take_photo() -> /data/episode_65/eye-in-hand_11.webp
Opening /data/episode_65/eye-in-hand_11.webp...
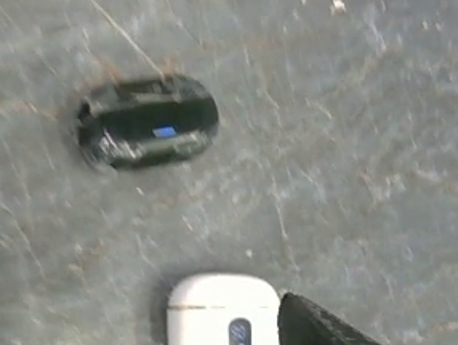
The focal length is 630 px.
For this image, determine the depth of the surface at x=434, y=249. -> Its depth is about 0.369 meters.
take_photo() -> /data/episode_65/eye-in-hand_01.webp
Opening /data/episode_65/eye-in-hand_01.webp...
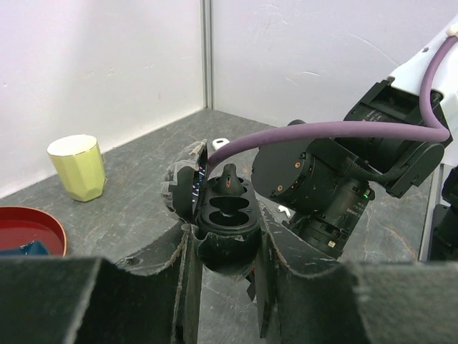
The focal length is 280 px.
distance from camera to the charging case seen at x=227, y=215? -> 0.120 meters.
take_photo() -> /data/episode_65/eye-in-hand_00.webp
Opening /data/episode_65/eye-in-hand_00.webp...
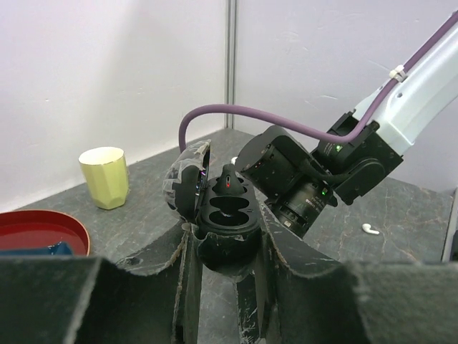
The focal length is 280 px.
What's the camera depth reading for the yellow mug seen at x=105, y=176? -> Roughly 0.529 meters.
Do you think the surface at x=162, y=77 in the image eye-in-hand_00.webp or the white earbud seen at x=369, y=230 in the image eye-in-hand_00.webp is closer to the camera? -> The white earbud seen at x=369, y=230 in the image eye-in-hand_00.webp is nearer the lens.
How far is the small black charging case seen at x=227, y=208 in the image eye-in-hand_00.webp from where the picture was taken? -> Around 0.125 meters.
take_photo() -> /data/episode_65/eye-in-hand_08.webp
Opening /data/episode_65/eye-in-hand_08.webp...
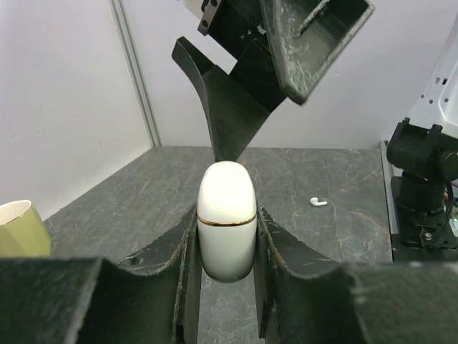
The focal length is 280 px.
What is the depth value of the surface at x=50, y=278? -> It's roughly 0.033 meters from the lens.
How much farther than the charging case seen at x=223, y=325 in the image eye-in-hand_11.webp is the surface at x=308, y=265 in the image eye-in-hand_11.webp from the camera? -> The surface at x=308, y=265 in the image eye-in-hand_11.webp sits 0.059 meters further back.
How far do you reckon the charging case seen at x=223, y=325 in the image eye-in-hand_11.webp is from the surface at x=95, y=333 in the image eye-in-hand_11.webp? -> 0.055 meters or so.
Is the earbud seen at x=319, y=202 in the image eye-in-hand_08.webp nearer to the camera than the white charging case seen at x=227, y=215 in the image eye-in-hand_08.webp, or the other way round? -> The white charging case is closer.
